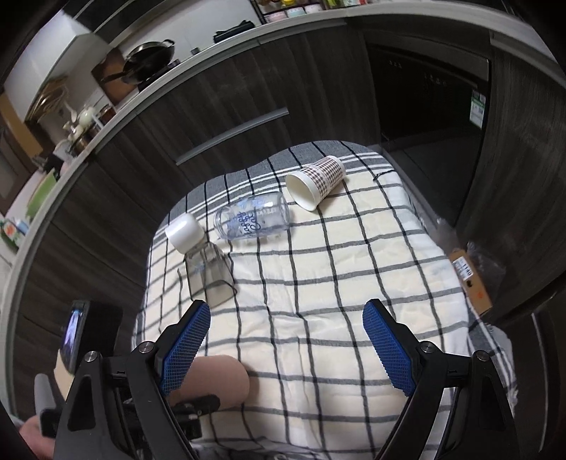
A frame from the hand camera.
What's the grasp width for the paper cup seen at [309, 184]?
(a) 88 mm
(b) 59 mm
b
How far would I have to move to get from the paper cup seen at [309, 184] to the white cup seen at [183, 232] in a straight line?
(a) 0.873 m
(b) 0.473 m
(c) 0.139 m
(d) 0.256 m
d
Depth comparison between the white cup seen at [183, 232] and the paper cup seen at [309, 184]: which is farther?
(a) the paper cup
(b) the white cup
b
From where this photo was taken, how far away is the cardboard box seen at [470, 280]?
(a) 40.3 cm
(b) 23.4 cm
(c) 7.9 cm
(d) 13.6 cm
a
